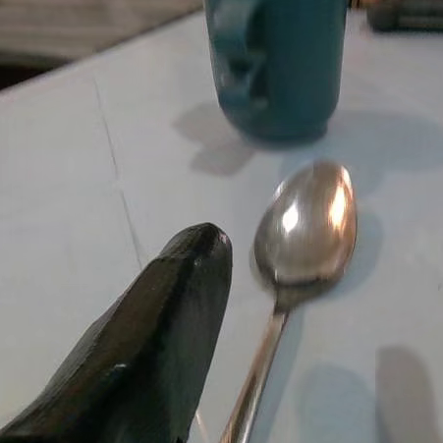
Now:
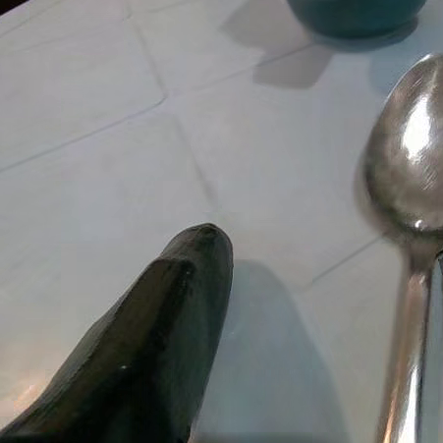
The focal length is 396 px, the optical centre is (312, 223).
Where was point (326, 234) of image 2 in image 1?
hidden
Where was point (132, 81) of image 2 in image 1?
[91, 161]
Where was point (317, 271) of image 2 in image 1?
hidden
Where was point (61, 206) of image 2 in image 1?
[15, 258]
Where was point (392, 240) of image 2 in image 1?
[267, 292]
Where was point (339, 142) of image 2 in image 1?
[246, 220]
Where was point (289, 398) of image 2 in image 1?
hidden
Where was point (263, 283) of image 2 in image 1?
hidden
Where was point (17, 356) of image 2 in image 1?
out of view
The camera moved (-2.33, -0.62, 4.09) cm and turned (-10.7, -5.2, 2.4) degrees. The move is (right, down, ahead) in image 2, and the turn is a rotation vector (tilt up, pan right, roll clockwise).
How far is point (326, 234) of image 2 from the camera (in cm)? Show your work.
Match in image 1: hidden, so can't triangulate
Depth ~ 11.1 cm
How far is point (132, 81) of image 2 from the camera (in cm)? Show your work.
Match in image 1: (91, 161)
Lens distortion: small
Corrected for the turn = (91, 161) rotated by (10.7, 5.2, -2.4) degrees = (124, 96)
Disparity in y = 96 - 81 = 15 px
Pixels from centre = 96 - 223 = -127 px
Depth = (focal length * move down - pixels from centre * move ahead) / disparity = (396 * (-0.62) - (-127) * 4.09) / 15 = (-245.52 - (-519.43)) / 15 = 273.91 / 15 = 18.3 cm
